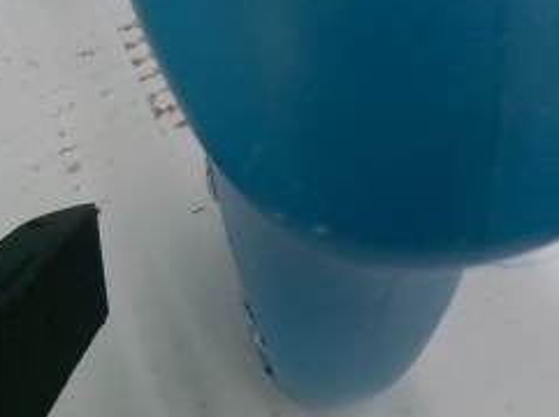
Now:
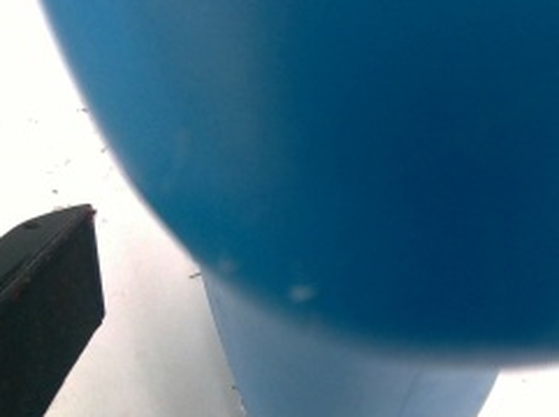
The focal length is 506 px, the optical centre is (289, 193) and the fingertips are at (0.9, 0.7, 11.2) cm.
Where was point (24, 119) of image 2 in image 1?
[26, 62]
